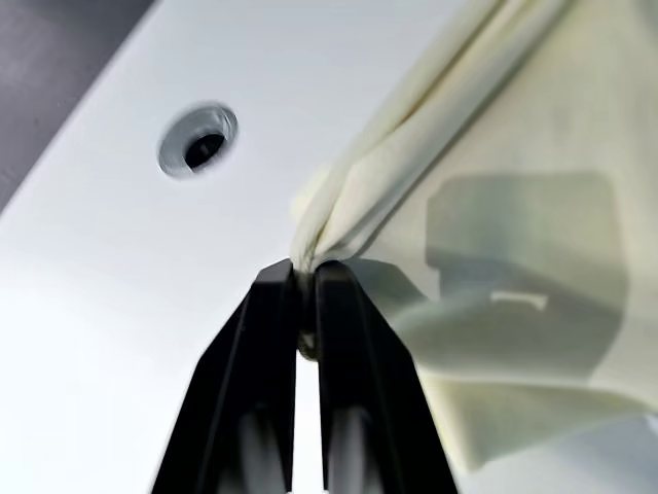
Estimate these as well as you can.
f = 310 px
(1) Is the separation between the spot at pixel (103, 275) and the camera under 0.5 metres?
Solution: Yes
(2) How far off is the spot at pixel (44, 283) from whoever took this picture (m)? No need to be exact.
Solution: 0.23 metres
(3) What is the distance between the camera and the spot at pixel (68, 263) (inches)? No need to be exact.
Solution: 9 inches
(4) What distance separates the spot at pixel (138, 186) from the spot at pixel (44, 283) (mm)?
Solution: 99 millimetres
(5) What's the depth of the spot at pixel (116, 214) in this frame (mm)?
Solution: 226 millimetres
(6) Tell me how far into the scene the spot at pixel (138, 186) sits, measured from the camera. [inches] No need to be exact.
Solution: 9 inches
